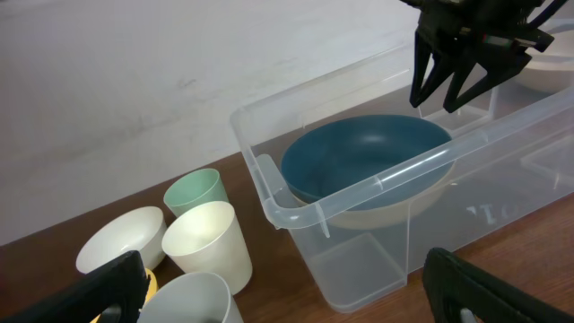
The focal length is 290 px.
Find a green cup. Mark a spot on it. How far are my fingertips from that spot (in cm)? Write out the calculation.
Where the fingertips would meet: at (285, 265), depth ≈ 9.5 cm
Green cup: at (190, 187), depth ≈ 40.1 cm
Forward = object depth - fingertip depth = 40.1 - 9.5 = 30.6 cm
Right of the fingertips ≈ -13.3 cm
Down from the fingertips ≈ 0.2 cm
Distance = √(forward² + right² + down²) = √(30.6² + (-13.3)² + 0.2²) = 33.4 cm
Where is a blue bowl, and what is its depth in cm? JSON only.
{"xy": [360, 144], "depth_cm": 42.0}
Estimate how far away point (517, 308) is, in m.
0.059
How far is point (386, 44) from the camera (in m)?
0.616
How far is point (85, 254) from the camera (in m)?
0.389
